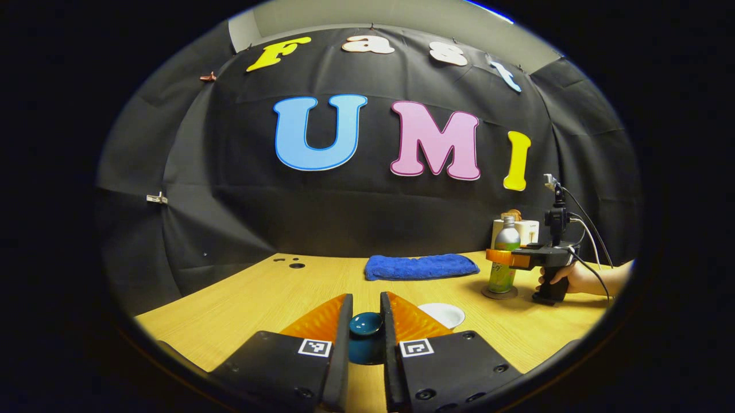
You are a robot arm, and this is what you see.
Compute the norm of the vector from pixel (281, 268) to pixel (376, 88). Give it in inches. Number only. 31.7
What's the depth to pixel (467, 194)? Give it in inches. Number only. 25.0
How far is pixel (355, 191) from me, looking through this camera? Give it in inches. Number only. 24.4
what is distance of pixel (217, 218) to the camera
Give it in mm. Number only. 542
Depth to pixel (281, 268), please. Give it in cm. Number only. 53.6
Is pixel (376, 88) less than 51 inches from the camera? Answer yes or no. Yes
